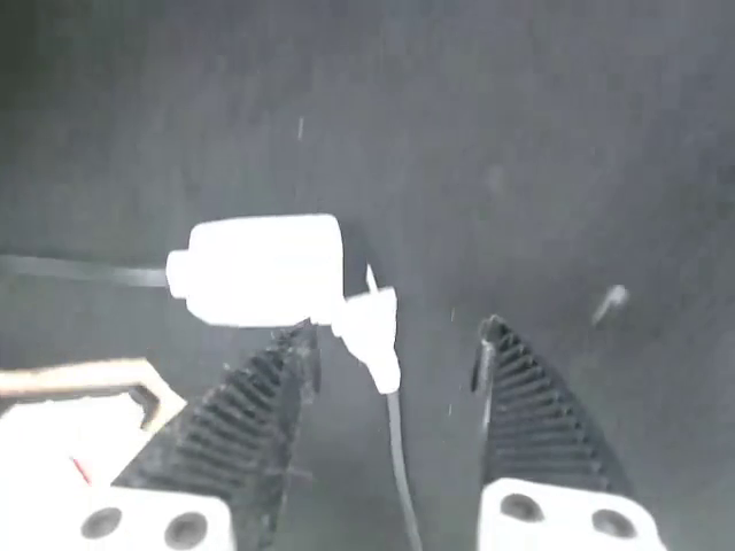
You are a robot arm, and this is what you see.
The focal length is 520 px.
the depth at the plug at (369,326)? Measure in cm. 19.9
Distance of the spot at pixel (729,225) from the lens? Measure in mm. 190
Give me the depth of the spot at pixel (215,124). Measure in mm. 171
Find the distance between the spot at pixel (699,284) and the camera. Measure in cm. 19.8
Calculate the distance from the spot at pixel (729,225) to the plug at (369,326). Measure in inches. 5.4
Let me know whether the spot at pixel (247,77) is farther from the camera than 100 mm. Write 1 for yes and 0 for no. 1
